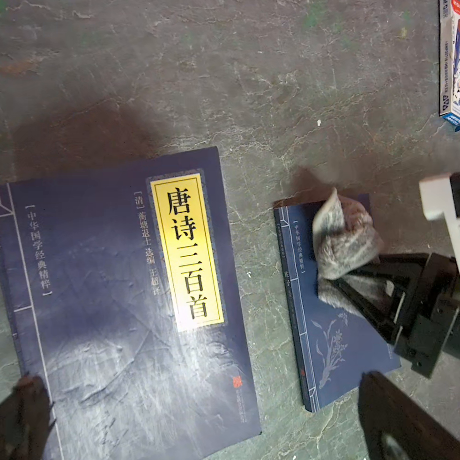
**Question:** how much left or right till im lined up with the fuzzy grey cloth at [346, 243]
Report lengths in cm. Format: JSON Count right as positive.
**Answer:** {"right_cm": 13.0}

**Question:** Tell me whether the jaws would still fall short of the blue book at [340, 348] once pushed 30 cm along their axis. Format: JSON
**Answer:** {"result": false}

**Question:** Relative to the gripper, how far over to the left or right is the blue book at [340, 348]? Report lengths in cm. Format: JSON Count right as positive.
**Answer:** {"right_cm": 13.9}

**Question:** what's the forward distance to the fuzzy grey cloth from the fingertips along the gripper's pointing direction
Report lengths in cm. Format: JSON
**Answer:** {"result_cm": 18.2}

